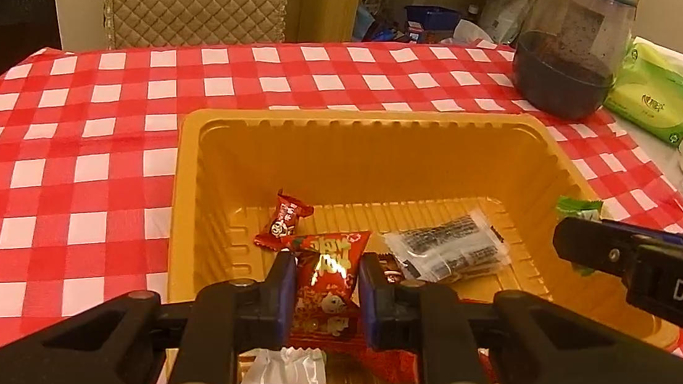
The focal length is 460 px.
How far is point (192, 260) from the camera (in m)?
0.20
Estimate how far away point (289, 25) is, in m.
1.28
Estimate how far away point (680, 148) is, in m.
0.48
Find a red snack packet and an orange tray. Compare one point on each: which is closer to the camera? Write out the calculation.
Red snack packet: pixel (291, 209), depth ≈ 29.3 cm
Orange tray: pixel (380, 173), depth ≈ 32.7 cm
Comparison: 29.3 < 32.7
Closer to the camera: red snack packet
